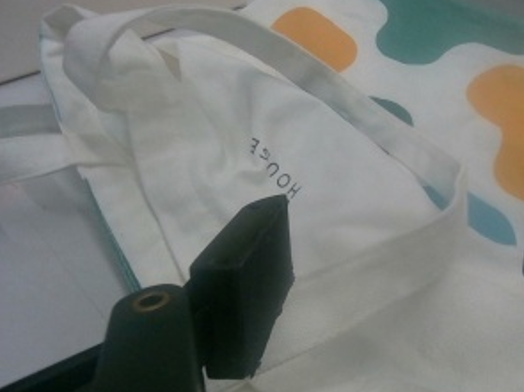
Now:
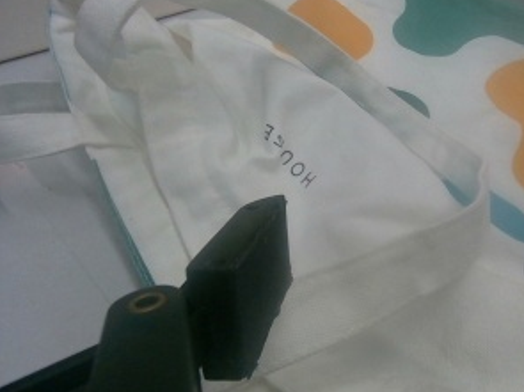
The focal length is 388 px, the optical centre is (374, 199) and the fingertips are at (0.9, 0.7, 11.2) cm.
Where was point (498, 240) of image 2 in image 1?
[475, 242]
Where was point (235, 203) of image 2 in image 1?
[223, 215]
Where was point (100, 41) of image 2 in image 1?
[87, 65]
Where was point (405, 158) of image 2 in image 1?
[386, 167]
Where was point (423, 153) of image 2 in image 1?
[406, 160]
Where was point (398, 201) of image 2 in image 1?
[379, 208]
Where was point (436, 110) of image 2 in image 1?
[418, 118]
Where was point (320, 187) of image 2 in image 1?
[305, 197]
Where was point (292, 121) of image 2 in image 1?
[277, 134]
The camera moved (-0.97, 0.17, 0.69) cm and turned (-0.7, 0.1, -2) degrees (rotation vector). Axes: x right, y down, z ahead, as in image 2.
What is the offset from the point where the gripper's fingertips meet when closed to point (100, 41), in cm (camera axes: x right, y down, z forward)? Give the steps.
Match in image 1: (87, 65)
Lens distortion: small
Corrected for the turn = (87, 65) rotated by (0.7, -0.1, 2) degrees = (90, 49)
Disparity in x = 90 − 100 = -10 px
Pixels from centre = 90 − 374 = -284 px
Depth = (focal length × move right − pixels from centre × move ahead) / disparity = (388 × (-0.97) − (-284) × 0.69) / (-10) = (-376.36 − (-195.96)) / (-10) = -180.4 / (-10) = 18.0 cm
Right of the camera ≈ -12.9 cm
Down from the camera ≈ -7.5 cm
Offset = (right, down, depth) − fingertips = (-12.9, -7.5, 18.0) − (0.9, 0.7, 11.2) = (-13.8, -8.2, 6.8) cm
Between the fingers? no
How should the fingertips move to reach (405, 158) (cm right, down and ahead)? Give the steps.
Match in image 1: (386, 167)
Lens distortion: small
Corrected for the turn = (386, 167) rotated by (0.7, -0.1, 2) degrees = (387, 163)
Disparity in x = 387 − 405 = -18 px
Pixels from centre = 387 − 374 = 13 px
Depth = (focal length × move right − pixels from centre × move ahead) / disparity = (388 × (-0.97) − 13 × 0.69) / (-18) = (-376.36 − 8.97) / (-18) = -385.33 / (-18) = 21.4 cm
Right of the camera = (x − centre x) × depth / focal length = (405 − 374) × 21.4 / 388 = 1.7 cm
Down from the camera = (y − centre y) × depth / focal length = (158 − 199) × 21.4 / 388 = -2.3 cm
Offset = (right, down, depth) − fingertips = (1.7, -2.3, 21.4) − (0.9, 0.7, 11.2) = (0.8, -3.0, 10.2) cm
Between the fingers? no
